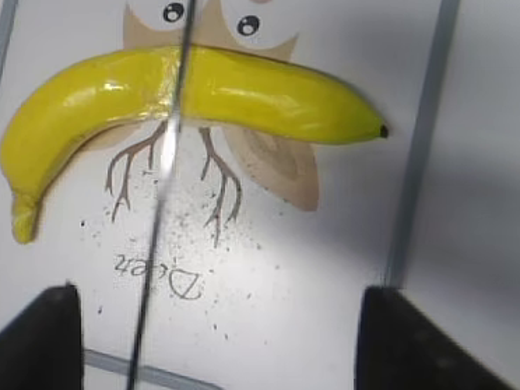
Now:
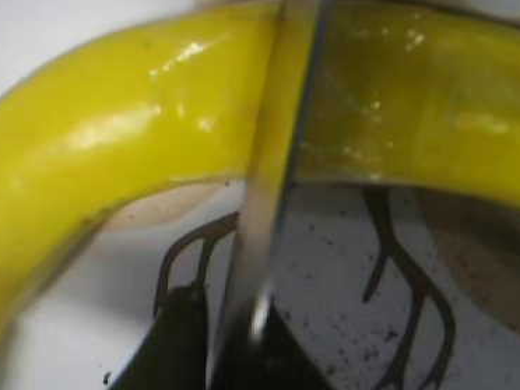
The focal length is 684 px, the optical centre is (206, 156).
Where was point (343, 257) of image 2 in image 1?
[191, 159]
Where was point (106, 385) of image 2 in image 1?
[83, 226]
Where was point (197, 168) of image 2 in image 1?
[114, 105]
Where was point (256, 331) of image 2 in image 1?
on the gripper
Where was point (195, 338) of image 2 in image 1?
on the gripper
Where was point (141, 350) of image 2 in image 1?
on the gripper
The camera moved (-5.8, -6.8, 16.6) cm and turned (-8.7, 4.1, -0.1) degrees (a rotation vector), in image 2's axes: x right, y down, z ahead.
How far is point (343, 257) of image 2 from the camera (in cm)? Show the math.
In image 1: (191, 159)
Lens distortion: small
Corrected for the turn = (191, 159) rotated by (8.7, -4.1, 0.1) degrees = (141, 54)
Parallax in y = 54 - 257 = -203 px
Pixels from centre = 54 - 156 = -102 px
Depth = (focal length × move down - pixels from centre × move ahead) / parallax = (684 × (-6.8) - (-102) × 16.6) / (-203) = (-4651.2 - (-1693.2)) / (-203) = -2958 / (-203) = 14.6 cm
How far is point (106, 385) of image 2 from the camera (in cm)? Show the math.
In image 1: (83, 226)
Lens distortion: small
Corrected for the turn = (83, 226) rotated by (8.7, -4.1, 0.1) degrees = (32, 122)
Parallax in y = 122 - 385 = -263 px
Pixels from centre = 122 - 156 = -34 px
Depth = (focal length × move down - pixels from centre × move ahead) / parallax = (684 × (-6.8) - (-34) × 16.6) / (-263) = (-4651.2 - (-564.4)) / (-263) = -4086.8 / (-263) = 15.5 cm
